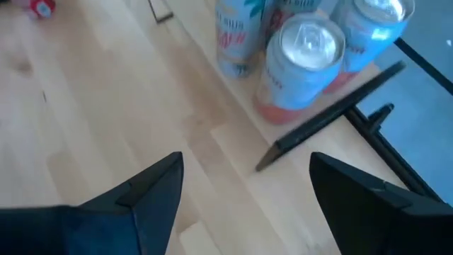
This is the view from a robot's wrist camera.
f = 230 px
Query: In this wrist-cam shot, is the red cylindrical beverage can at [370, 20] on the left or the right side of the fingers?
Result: Right
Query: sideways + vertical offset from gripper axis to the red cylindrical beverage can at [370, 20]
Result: Right: 11.5 cm, up: 7.4 cm
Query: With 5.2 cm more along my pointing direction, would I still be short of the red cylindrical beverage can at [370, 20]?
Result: Yes
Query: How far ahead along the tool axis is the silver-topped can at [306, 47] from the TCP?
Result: Approximately 9.9 cm
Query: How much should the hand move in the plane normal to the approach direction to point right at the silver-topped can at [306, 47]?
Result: Right: 5.2 cm, up: 5.2 cm
